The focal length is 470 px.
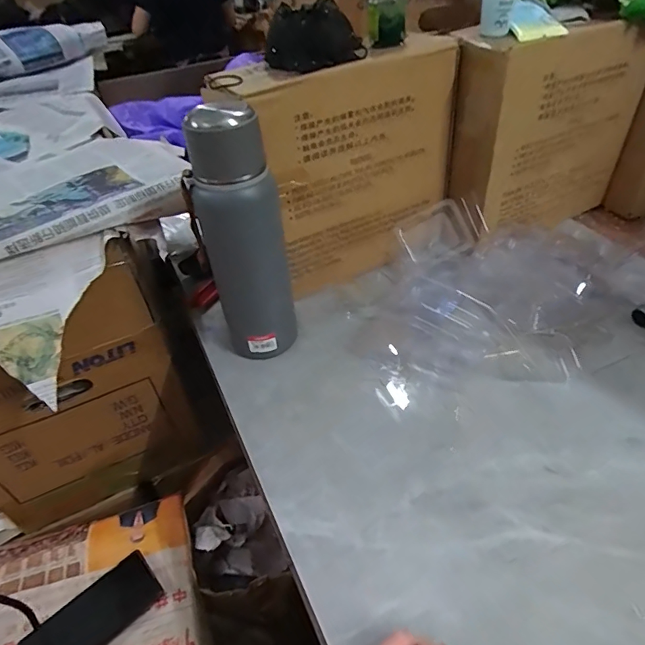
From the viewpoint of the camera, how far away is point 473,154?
60.8 cm

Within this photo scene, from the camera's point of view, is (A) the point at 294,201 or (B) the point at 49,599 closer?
(A) the point at 294,201

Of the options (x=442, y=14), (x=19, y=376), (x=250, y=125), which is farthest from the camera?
(x=442, y=14)

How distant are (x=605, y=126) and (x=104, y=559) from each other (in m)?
0.943

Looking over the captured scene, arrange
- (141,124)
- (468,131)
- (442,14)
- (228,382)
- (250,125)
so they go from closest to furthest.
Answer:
(250,125) < (228,382) < (468,131) < (442,14) < (141,124)

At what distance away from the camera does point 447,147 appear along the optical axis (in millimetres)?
625

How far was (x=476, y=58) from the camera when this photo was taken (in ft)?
1.834

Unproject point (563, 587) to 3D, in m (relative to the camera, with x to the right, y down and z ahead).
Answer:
(0.185, 0.203, 0.357)

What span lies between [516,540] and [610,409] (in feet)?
0.616

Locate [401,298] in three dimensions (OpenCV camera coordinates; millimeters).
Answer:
(104, -32, 616)

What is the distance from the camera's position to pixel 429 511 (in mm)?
408

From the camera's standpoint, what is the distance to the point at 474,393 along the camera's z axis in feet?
1.639

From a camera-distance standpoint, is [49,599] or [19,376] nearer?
[19,376]

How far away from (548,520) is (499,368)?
0.558 feet

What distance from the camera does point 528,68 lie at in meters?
0.533

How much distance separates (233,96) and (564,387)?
466 mm

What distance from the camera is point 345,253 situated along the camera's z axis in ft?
2.128

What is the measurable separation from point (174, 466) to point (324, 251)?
505 millimetres

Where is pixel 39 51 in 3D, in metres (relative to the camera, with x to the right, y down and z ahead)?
(-0.739, -0.709, 1.216)

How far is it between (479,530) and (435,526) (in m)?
0.036

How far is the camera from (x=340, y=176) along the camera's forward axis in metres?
0.576

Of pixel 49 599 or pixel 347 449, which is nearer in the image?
pixel 347 449

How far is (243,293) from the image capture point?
53.1 cm
